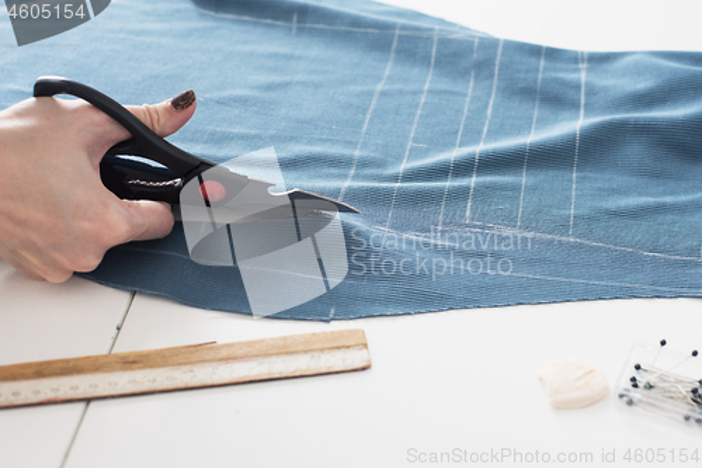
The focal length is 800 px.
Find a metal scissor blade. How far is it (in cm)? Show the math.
Pixel: (254, 204)
Edge pixels: (174, 207), (357, 210)
Apparent size = sqrt((357 - 174)^2 + (210 - 207)^2) = 183 px
Real size: about 10.6 cm
Distance = focal length * real size / apparent size = 800 * 10.6 / 183 = 46.3 cm
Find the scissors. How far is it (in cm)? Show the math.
Pixel: (171, 160)
Edge pixels: (34, 96), (357, 211)
Apparent size = sqrt((357 - 34)^2 + (211 - 96)^2) = 343 px
Real size: about 19.4 cm
Distance = focal length * real size / apparent size = 800 * 19.4 / 343 = 45.2 cm
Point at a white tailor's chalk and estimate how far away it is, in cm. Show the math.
Pixel: (572, 384)
Edge pixels: (539, 380), (605, 387)
Apparent size = sqrt((605 - 539)^2 + (387 - 380)^2) = 66 px
Real size: about 3.3 cm
Distance = focal length * real size / apparent size = 800 * 3.3 / 66 = 40.0 cm
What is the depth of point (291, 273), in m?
0.46
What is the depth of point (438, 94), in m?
0.58
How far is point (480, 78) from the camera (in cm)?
59.1
